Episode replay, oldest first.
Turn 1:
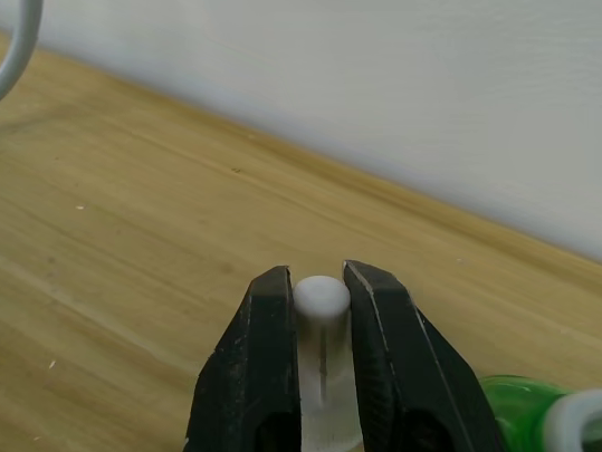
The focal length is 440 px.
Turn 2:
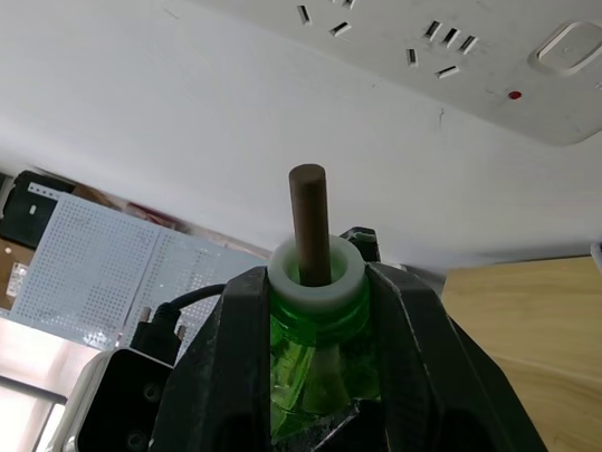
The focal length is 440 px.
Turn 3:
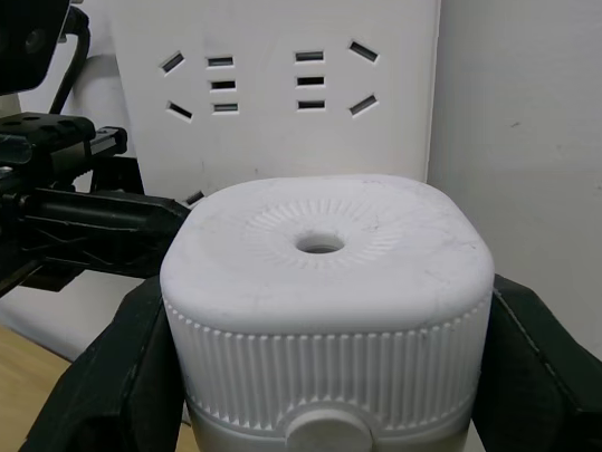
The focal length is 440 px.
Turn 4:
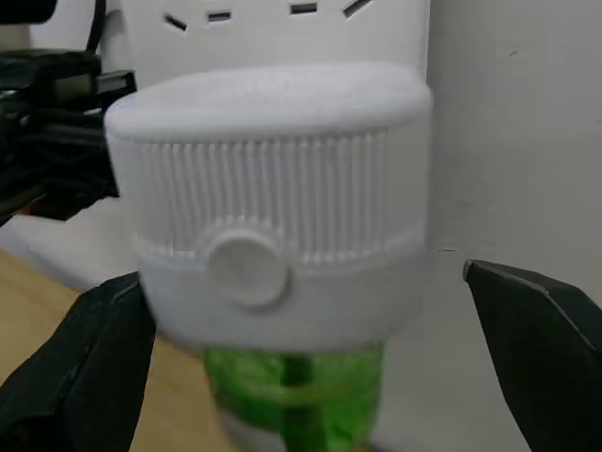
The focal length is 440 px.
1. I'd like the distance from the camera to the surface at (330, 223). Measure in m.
0.065 m.
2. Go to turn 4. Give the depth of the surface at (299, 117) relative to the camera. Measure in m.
0.064 m.
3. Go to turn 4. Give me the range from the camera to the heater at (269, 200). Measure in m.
0.064 m.
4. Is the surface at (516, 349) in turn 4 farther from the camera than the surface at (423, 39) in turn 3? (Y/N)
N.
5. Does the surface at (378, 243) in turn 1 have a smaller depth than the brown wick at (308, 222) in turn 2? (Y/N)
N.
